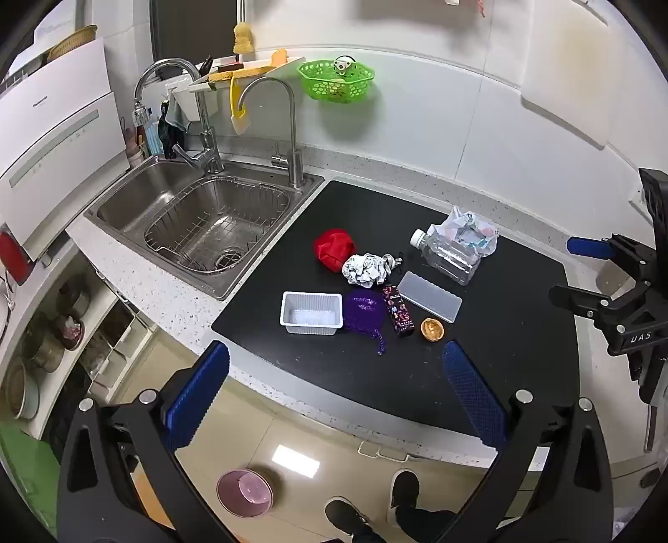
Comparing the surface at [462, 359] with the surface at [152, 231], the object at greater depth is the surface at [152, 231].
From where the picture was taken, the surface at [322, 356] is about 330 mm away.
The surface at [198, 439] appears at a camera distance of 850 mm.
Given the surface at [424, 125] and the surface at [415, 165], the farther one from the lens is the surface at [415, 165].
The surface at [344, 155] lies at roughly 599 mm from the camera.
